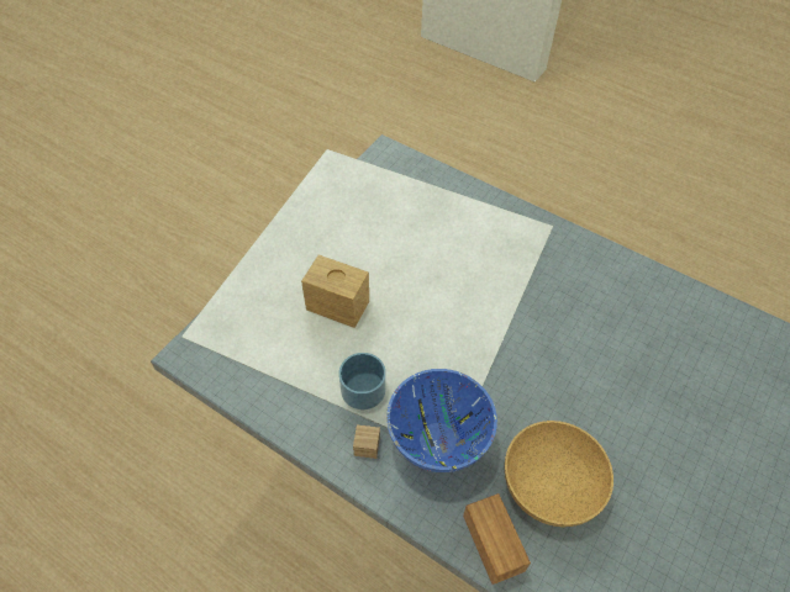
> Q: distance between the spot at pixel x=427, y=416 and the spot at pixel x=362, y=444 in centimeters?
9.2
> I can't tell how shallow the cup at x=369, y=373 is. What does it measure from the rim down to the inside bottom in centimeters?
4.2
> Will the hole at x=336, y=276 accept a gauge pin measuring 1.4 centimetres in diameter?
yes
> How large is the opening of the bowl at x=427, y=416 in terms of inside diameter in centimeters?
11.9
